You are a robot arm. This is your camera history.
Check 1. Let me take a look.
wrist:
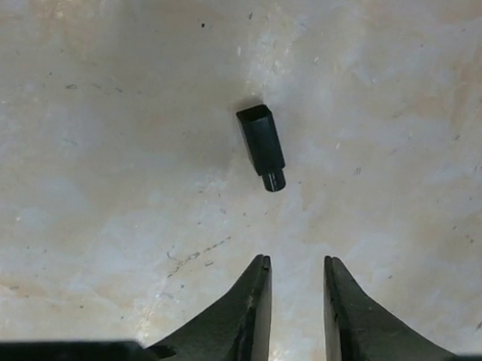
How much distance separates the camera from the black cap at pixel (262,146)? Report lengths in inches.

6.7 inches.

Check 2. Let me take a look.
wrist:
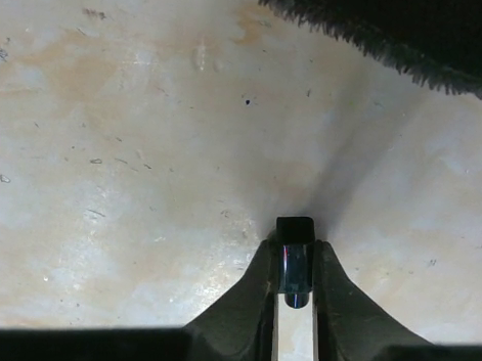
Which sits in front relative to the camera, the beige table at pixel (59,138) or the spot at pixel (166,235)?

The beige table at pixel (59,138).

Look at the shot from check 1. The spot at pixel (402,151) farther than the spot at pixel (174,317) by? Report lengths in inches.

5.0 inches.

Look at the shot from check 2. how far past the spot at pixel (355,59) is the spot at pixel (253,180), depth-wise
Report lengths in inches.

1.0 inches.

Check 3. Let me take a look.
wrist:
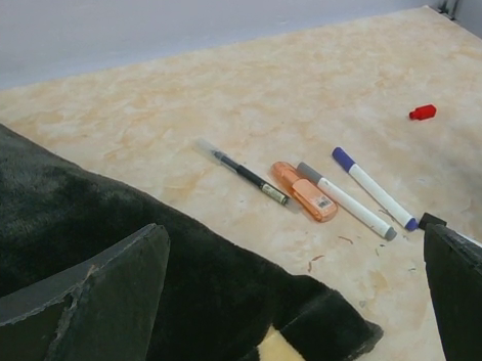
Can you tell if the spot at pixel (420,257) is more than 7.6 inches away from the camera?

Yes.

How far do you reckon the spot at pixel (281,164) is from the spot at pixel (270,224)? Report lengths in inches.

2.9 inches.

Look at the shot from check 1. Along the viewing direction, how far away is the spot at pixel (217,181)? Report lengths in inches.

7.5 inches.

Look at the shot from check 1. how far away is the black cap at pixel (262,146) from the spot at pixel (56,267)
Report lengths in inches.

4.0 inches.

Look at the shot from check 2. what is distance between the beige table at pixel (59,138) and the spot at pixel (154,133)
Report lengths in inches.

1.1 inches.

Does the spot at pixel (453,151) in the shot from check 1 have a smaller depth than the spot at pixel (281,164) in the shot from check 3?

Yes.

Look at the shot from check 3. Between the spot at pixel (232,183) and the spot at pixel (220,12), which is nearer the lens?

The spot at pixel (232,183).

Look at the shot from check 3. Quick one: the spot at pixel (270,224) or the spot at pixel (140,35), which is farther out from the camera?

The spot at pixel (140,35).

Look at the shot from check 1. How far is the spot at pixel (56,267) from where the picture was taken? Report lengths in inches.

7.6 inches.

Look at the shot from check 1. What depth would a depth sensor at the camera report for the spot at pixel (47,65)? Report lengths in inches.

6.0 inches.

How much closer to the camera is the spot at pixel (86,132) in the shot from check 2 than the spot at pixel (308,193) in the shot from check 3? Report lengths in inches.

11.4 inches.

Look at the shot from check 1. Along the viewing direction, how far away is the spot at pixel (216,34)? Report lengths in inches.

6.2 inches.

